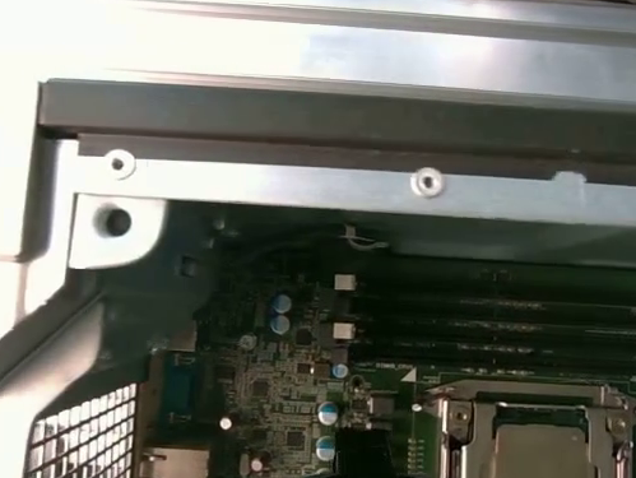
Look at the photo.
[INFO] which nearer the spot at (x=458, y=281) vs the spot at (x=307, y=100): the spot at (x=307, y=100)
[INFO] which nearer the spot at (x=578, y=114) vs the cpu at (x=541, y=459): the spot at (x=578, y=114)
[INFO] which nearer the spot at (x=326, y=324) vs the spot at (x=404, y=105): the spot at (x=404, y=105)
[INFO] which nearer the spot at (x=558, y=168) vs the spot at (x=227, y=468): the spot at (x=558, y=168)
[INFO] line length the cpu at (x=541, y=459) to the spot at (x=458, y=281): 3.3 in
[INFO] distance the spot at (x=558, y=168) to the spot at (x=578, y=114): 0.4 in
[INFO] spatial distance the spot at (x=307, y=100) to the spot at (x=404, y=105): 0.6 in
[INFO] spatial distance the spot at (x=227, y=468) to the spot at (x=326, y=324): 3.0 in
